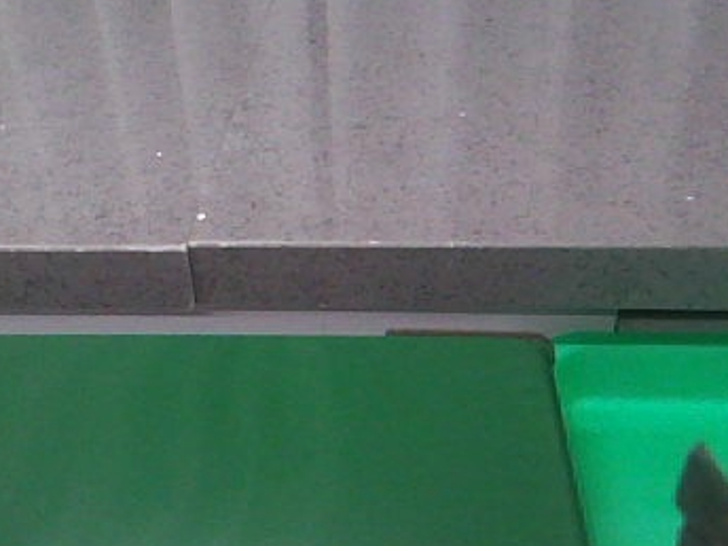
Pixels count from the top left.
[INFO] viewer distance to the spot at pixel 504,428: 45 centimeters
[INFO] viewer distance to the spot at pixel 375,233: 54 centimeters
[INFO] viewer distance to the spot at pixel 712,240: 53 centimeters
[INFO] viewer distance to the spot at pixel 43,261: 54 centimeters
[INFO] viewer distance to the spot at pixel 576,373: 56 centimeters
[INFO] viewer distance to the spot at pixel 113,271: 54 centimeters
